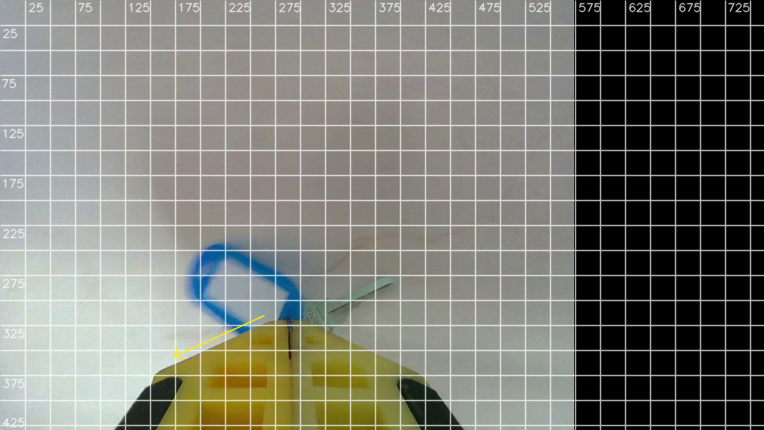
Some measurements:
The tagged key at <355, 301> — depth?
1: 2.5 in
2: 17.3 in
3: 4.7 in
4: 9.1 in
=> 3
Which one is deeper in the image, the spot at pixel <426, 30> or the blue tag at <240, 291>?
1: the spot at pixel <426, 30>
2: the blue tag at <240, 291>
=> 2
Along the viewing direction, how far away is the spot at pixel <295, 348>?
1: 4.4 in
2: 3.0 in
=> 2
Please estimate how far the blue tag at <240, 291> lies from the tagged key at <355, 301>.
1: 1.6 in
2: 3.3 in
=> 1
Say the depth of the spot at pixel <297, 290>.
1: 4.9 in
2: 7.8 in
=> 1
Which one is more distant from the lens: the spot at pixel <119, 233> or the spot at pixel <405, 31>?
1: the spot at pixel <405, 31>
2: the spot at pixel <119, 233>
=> 2
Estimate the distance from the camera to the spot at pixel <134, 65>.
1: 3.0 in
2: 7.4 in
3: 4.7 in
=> 3
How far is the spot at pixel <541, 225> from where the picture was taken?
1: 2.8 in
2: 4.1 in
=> 2
